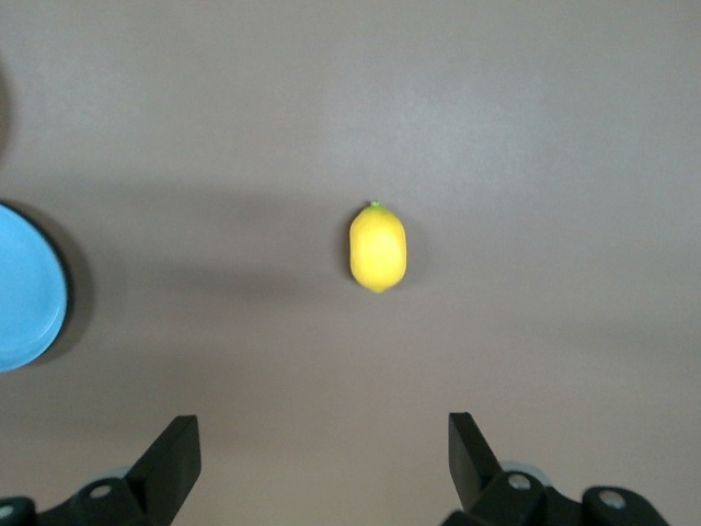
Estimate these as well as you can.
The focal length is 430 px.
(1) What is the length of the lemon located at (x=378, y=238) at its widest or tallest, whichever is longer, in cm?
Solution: I'd say 9.1 cm.
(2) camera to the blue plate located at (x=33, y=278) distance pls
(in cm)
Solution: Around 46.6 cm.
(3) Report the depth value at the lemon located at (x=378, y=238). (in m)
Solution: It's about 0.404 m away.
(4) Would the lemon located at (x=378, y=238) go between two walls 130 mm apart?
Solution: yep
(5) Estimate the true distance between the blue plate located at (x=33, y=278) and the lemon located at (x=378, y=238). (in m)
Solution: I'd say 0.386 m.
